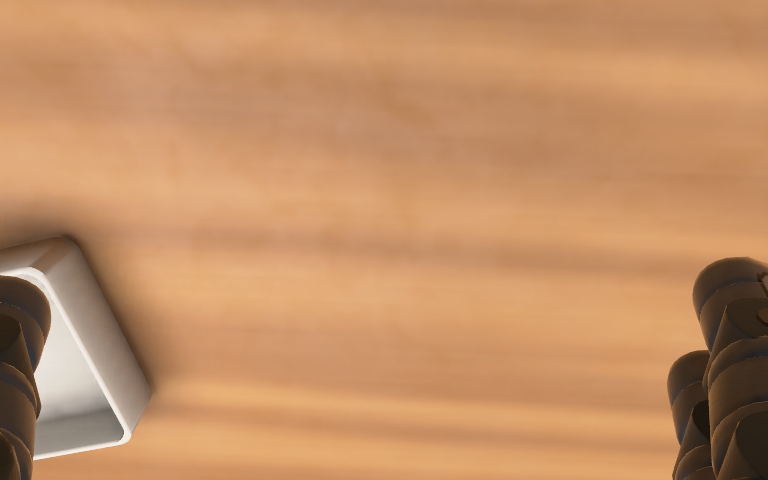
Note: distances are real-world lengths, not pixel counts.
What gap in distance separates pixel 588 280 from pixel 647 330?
0.125 ft

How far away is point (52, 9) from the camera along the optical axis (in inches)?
9.06

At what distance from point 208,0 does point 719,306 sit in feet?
0.64

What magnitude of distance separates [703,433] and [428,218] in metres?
0.17

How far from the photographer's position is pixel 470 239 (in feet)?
0.87

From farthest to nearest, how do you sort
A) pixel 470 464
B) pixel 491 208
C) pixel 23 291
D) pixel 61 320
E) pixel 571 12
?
1. pixel 470 464
2. pixel 61 320
3. pixel 491 208
4. pixel 571 12
5. pixel 23 291

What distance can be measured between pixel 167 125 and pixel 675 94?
189 millimetres

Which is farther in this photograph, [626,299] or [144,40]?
[626,299]

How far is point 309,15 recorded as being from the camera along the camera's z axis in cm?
22.9

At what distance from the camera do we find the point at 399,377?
298 millimetres

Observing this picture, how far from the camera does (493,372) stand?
296 millimetres

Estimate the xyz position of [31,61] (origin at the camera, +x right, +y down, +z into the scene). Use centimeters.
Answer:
(-12.9, -6.5, 23.9)

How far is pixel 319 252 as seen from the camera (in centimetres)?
27.1

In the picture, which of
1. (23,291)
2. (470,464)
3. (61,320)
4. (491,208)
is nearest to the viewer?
(23,291)

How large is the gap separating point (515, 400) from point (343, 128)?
0.15 meters

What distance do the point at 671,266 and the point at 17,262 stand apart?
25.9 cm

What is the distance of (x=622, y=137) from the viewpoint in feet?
0.81

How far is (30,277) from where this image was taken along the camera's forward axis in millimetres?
276

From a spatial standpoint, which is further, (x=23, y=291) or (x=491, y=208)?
(x=491, y=208)

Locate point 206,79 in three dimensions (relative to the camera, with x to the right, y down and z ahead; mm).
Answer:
(-65, -59, 240)

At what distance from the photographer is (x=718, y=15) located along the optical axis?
22.5 centimetres

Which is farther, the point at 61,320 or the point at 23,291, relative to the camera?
the point at 61,320

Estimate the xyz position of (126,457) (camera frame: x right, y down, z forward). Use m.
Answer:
(-0.128, 0.108, 0.325)
